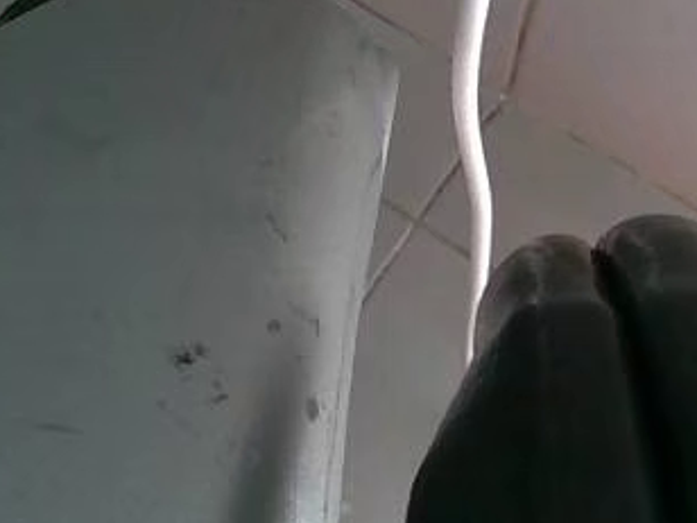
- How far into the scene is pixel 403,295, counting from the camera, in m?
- 0.467 m
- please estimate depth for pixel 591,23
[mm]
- 417 mm
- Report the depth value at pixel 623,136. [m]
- 0.476 m
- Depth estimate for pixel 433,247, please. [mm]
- 474 mm
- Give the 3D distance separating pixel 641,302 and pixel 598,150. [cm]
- 43.6 cm
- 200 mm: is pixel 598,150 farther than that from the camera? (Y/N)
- Y
